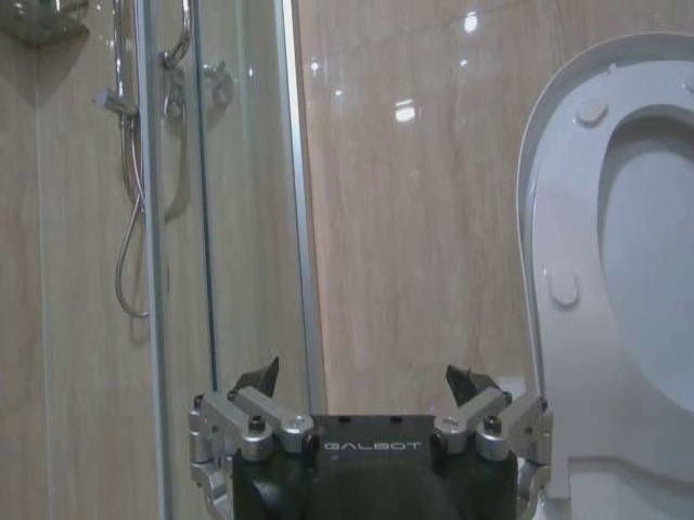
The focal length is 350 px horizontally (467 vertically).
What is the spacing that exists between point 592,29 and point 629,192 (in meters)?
0.412

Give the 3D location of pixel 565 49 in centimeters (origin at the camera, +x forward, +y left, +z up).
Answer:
(75.9, -47.4, 35.2)

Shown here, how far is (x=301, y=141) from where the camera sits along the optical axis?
0.866m

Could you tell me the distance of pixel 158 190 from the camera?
1.405ft

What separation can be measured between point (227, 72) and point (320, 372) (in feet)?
1.661

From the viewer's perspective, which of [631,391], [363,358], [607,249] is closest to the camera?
[631,391]

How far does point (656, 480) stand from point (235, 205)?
608 mm

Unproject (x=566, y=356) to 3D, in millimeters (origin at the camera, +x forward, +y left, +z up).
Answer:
(399, -250, -80)

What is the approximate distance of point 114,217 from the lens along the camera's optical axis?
1.010m

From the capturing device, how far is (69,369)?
3.334 feet

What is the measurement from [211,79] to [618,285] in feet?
2.051

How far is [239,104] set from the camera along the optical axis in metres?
0.627

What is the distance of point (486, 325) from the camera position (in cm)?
74.6

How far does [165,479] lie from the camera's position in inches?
16.33

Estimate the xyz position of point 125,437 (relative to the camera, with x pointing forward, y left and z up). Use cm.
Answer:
(95.5, 60.8, -35.4)

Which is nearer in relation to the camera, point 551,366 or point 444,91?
point 551,366

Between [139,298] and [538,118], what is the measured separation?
0.989 meters

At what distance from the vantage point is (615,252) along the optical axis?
0.489 meters

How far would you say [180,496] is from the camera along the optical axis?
427 millimetres

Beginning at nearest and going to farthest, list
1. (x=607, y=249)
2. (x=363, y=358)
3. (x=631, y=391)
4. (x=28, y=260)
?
1. (x=631, y=391)
2. (x=607, y=249)
3. (x=363, y=358)
4. (x=28, y=260)

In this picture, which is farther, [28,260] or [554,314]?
[28,260]

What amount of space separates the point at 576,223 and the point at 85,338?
1210 millimetres

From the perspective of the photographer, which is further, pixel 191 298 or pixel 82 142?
pixel 82 142
